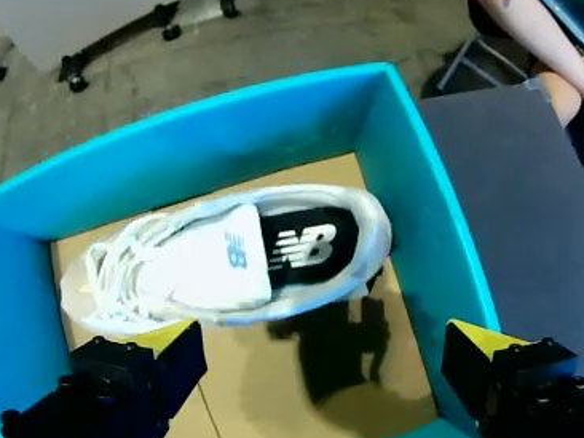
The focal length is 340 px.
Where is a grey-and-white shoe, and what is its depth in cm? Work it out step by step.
Location: (222, 266)
Edges: (218, 196), (235, 325)
Apparent span = sqrt((235 - 218)^2 + (325 - 196)^2) = 130 px
Physical span ≈ 8.4 cm
Distance = focal length * physical span / apparent span = 340 * 8.4 / 130 = 22.0 cm
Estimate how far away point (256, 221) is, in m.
0.212
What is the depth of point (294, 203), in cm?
25.1
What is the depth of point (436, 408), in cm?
27.3
